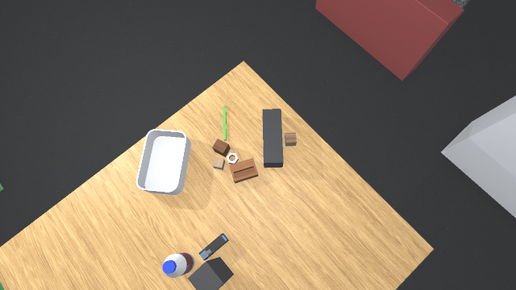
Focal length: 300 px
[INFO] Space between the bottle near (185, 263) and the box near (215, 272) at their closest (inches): 1.4 inches
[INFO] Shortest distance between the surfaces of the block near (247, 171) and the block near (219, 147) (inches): 1.4 inches
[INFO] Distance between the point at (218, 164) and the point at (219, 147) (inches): 2.0 inches
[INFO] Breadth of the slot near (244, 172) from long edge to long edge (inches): 0.8 inches
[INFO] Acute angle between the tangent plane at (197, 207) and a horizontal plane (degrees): 0°
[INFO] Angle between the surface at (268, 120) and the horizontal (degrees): 0°
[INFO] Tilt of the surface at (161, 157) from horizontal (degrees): 0°
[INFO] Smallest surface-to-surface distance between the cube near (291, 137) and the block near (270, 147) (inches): 0.4 inches
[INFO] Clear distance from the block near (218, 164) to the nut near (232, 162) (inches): 0.3 inches
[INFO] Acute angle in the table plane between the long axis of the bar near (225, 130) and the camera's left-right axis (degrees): 87°
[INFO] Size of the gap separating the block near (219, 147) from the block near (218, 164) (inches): 0.5 inches
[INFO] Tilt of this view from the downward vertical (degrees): 18°
